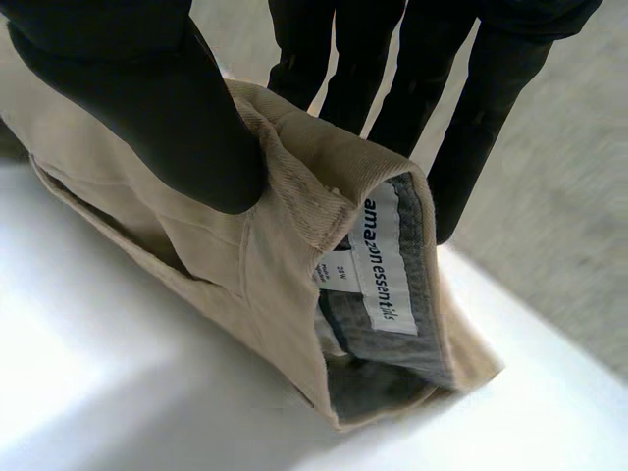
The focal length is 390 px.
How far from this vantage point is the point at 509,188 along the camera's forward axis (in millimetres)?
590

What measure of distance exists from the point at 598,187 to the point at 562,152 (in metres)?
0.068

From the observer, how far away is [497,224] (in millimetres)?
608

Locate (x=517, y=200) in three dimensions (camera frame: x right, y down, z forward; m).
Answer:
(0.317, -0.048, 0.588)

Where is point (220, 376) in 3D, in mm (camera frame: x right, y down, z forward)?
(-54, 85, 229)

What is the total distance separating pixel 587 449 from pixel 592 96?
0.433 meters

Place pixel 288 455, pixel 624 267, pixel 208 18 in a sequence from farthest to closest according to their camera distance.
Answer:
pixel 208 18 > pixel 624 267 > pixel 288 455

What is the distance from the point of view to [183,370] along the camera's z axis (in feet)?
0.724

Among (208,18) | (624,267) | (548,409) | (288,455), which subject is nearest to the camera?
(288,455)

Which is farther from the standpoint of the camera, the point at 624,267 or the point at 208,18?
the point at 208,18

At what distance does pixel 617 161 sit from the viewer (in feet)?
1.700

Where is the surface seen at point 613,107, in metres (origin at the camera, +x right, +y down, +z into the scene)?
(0.401, -0.165, 0.507)

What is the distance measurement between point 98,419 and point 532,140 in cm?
61.2

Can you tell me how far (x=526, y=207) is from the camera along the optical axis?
23.02 inches

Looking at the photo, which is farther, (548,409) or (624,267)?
(624,267)

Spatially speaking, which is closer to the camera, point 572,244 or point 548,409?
point 548,409

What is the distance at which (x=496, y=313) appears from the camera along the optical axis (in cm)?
52.6

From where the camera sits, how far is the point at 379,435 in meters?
0.252

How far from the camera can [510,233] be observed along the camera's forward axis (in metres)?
0.602

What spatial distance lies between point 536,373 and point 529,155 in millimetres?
311

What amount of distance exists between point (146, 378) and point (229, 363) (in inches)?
1.91

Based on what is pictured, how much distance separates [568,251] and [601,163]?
132 mm

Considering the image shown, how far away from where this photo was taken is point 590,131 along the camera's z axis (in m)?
0.525
